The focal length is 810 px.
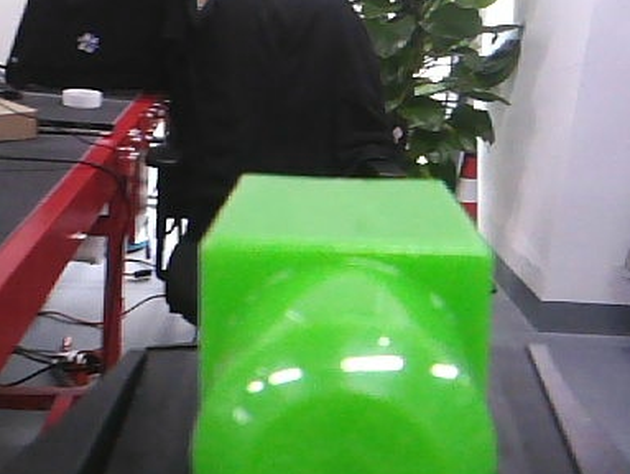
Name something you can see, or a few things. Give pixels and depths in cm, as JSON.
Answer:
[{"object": "bright green block", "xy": [351, 305], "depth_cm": 8.6}]

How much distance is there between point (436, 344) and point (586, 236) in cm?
277.5

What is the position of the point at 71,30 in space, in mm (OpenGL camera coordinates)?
(-614, 521, -2022)

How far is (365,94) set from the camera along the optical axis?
220.7cm

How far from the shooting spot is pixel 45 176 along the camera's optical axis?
4.208ft

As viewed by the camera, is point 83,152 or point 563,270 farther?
point 563,270

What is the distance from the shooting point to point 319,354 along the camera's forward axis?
80mm

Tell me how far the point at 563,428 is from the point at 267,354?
0.04 meters

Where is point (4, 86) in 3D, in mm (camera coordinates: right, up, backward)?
(-767, 372, -1995)

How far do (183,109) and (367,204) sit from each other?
6.959 ft

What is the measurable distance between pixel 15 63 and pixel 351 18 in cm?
88.8

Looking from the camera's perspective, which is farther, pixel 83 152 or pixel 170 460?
pixel 83 152

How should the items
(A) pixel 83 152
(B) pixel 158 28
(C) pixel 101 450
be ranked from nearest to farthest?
(C) pixel 101 450
(A) pixel 83 152
(B) pixel 158 28

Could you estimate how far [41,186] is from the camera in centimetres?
123.0

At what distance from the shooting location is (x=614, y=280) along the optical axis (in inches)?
108.77

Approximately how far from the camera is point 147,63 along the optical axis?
2.12 m

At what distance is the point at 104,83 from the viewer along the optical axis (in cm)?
212.4

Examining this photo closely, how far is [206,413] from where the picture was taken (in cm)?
8.3
